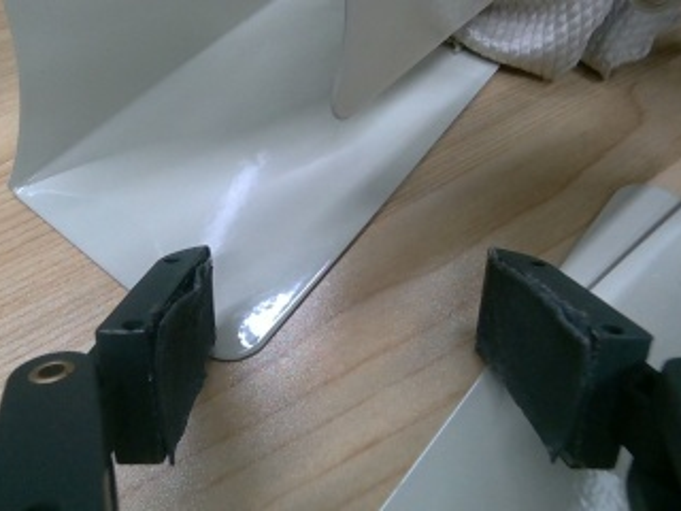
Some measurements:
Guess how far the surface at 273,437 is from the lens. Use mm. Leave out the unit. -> 94
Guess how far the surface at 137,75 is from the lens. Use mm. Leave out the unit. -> 135
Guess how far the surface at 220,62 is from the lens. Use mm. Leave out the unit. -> 150
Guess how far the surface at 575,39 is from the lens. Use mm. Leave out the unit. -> 145
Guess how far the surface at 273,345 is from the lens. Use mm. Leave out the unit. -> 104
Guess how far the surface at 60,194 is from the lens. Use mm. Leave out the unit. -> 122
